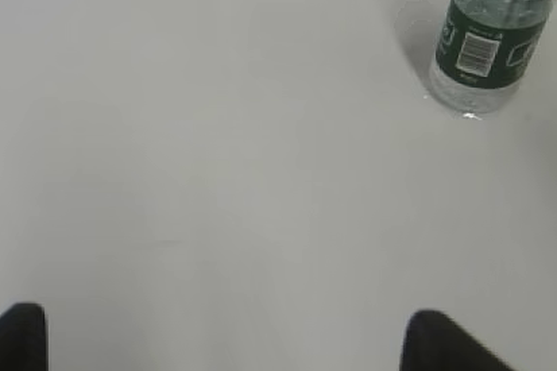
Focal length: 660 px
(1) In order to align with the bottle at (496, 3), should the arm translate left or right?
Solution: right
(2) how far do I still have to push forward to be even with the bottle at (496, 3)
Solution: 31.9 centimeters
